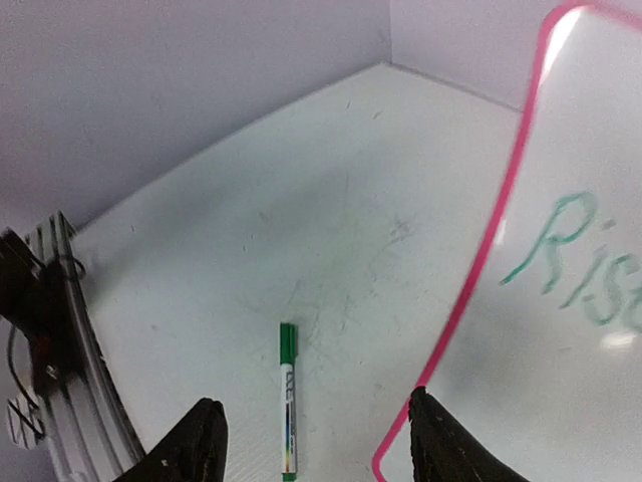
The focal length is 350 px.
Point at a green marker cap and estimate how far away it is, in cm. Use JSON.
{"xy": [288, 330], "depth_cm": 30.9}
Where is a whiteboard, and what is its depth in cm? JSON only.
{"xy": [536, 358], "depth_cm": 12.6}
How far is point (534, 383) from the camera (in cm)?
12.6
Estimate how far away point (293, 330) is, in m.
0.311
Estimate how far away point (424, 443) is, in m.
0.083
